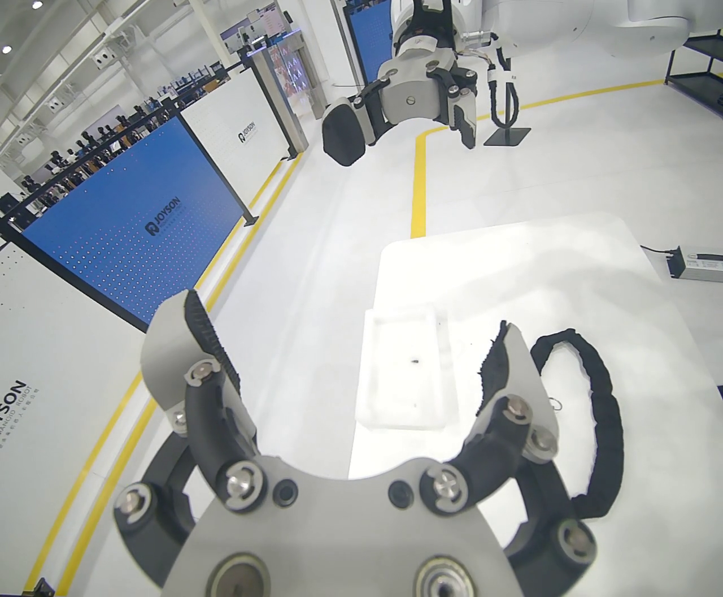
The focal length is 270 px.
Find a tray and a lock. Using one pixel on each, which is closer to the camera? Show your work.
Tray: pixel (374, 338), depth ~ 62.1 cm
Lock: pixel (603, 406), depth ~ 40.3 cm
Depths: 40.3 < 62.1
Answer: lock
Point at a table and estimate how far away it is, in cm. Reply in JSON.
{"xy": [508, 272], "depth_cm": 63.1}
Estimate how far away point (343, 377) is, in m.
1.309
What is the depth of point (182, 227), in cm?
213.3
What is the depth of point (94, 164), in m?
1.572
